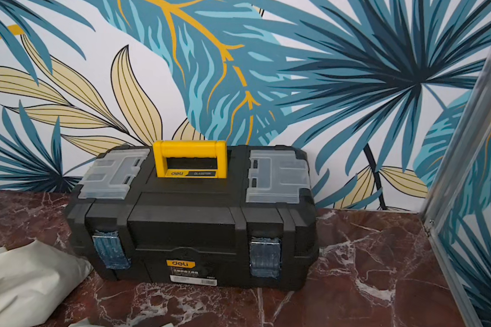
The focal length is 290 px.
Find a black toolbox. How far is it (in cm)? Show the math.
Position in the image: (166, 222)
Opposite edges: (67, 205), (314, 219)
Span in the image = √((314 - 67)² + (219 - 205)²) = 247 px
Actual span ≈ 39.1 cm
Distance = focal length · actual span / span in the image = 290 · 39.1 / 247 = 45.9 cm
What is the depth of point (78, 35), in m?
0.532
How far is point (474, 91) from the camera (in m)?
0.502
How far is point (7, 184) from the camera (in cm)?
78.6
